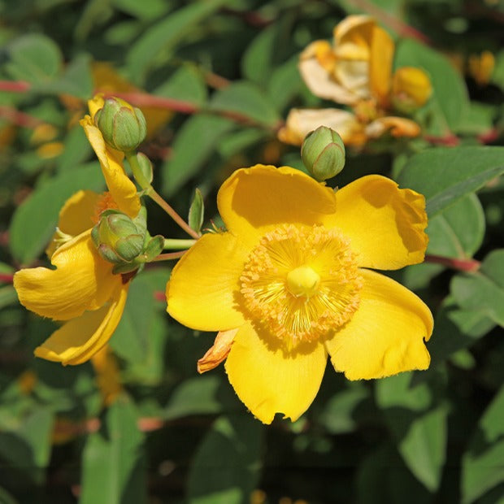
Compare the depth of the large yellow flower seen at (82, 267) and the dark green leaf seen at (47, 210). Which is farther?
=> dark green leaf
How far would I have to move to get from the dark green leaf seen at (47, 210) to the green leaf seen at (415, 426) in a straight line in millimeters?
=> 123
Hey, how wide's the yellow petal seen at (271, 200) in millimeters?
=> 26
